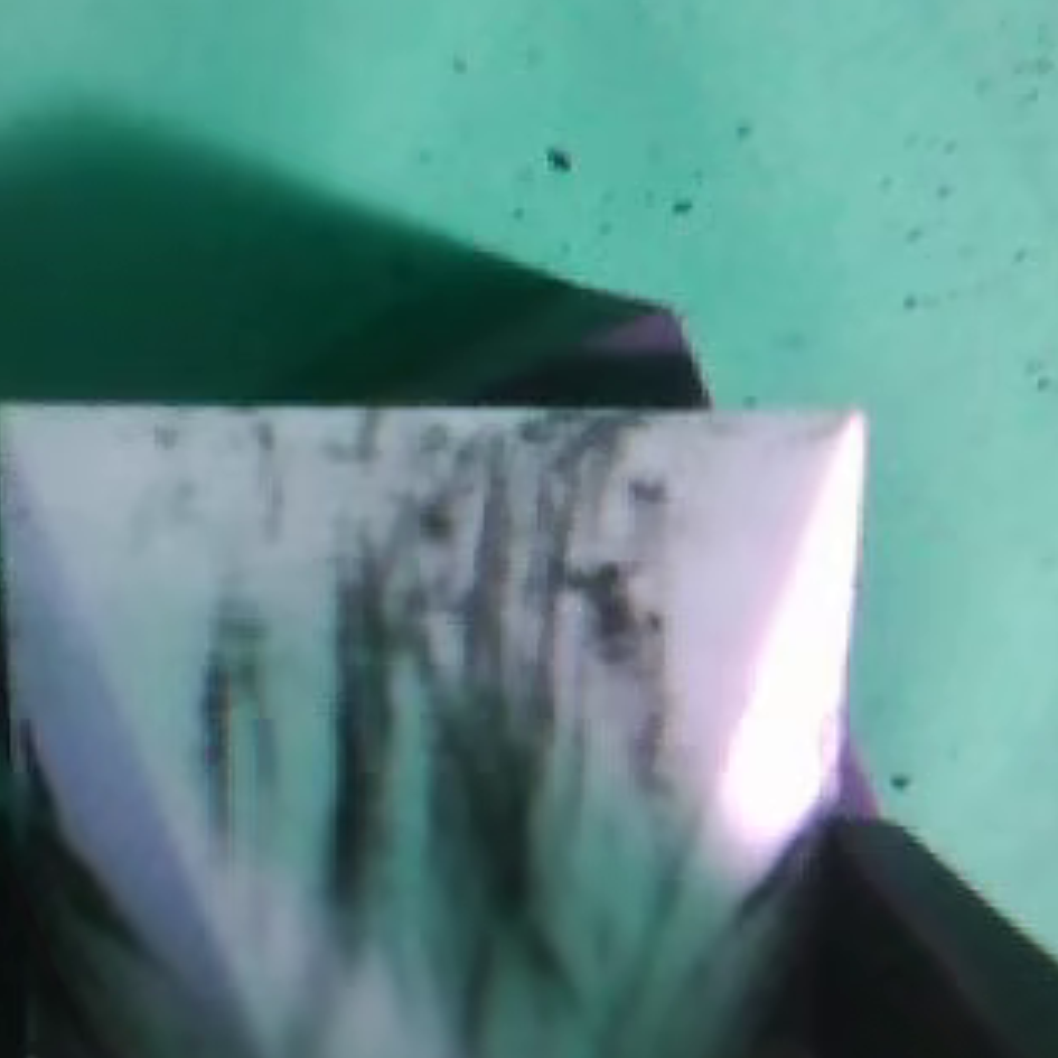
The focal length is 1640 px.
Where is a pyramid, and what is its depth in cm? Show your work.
Position in the image: (421, 673)
Opposite edges: (31, 856), (811, 856)
Apparent size = 811 - 31 = 780 px
Real size ≈ 4.9 cm
Distance = focal length × real size / apparent size = 1640 × 4.9 / 780 = 10.3 cm
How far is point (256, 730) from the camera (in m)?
0.097
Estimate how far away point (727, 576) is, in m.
0.102
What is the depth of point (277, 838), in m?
0.096
